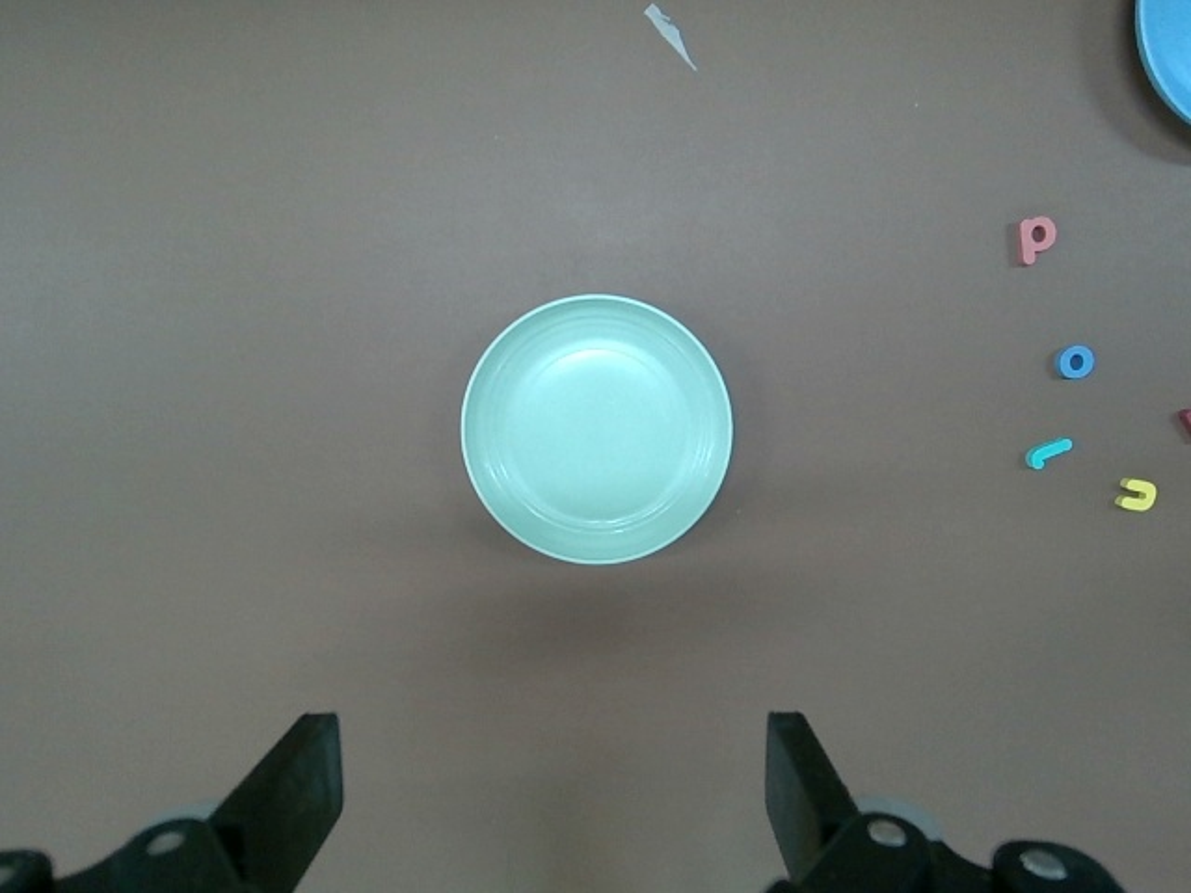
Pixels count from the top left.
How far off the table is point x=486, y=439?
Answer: 1.5 cm
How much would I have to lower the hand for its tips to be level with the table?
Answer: 39.1 cm
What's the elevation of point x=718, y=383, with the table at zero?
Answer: 2.5 cm
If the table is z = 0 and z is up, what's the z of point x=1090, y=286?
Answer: 0.0 cm
